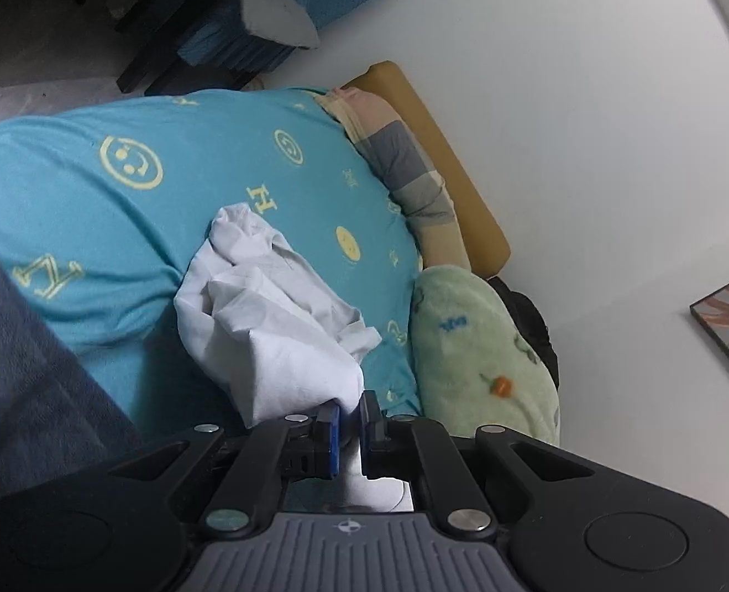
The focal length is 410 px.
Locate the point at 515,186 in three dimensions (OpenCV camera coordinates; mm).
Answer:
(558, -403, 1398)

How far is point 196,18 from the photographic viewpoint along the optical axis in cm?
78.6

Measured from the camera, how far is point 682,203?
1.24 meters

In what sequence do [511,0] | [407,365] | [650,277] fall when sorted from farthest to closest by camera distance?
[650,277] → [511,0] → [407,365]

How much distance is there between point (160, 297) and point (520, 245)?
1.40m

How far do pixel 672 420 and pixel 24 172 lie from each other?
53.71 inches

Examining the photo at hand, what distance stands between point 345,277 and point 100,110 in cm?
45.3

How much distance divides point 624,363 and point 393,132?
1.03m

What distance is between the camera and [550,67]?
3.906 ft

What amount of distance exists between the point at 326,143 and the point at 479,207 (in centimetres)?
74.6

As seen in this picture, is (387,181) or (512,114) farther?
(512,114)

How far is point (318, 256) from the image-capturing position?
623mm

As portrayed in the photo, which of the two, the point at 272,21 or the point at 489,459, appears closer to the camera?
the point at 489,459

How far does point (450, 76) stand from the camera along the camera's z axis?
4.239 feet

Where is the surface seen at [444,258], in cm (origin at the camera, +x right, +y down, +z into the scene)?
(21.8, -10.1, 110.8)

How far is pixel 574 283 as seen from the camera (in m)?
1.48

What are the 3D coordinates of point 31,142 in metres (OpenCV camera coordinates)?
(-0.299, -0.139, 0.258)

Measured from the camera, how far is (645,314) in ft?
4.15

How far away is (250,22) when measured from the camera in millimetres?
813

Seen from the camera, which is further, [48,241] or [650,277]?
[650,277]

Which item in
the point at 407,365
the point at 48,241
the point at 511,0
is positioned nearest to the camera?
the point at 48,241

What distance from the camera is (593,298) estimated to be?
1484 mm

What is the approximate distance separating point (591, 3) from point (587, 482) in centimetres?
167.0
